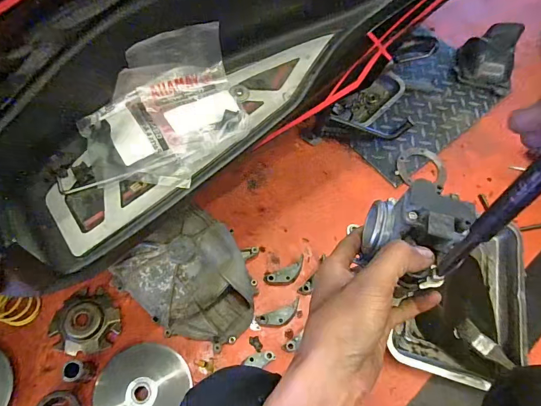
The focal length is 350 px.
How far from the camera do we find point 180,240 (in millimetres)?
599

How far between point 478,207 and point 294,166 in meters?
0.44

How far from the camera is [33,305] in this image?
0.61m

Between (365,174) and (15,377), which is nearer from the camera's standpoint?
(15,377)

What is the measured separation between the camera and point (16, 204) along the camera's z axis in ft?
1.04

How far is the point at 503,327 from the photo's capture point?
27.07 inches

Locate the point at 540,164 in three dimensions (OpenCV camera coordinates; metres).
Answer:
(0.114, -0.016, 0.156)

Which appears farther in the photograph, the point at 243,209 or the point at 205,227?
the point at 243,209

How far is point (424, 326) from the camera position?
681 millimetres

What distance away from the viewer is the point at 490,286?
736 millimetres

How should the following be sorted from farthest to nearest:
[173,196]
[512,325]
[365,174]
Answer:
[365,174], [512,325], [173,196]

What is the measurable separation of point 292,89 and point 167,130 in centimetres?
15.8

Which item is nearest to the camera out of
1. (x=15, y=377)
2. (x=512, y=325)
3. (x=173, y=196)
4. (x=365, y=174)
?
(x=173, y=196)

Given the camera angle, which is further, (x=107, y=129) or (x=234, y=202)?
(x=234, y=202)

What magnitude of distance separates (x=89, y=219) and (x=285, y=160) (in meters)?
0.54

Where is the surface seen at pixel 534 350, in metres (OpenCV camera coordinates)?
(0.513, 0.289, 0.700)

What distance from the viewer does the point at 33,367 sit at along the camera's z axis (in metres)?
0.58

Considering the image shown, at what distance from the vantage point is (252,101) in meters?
0.42

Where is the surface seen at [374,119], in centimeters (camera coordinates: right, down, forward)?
(25.8, -20.7, 90.8)

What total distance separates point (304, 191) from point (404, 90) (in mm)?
377

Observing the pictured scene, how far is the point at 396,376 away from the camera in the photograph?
2.075ft

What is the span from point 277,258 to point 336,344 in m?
0.52

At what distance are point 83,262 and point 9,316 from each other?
408 mm
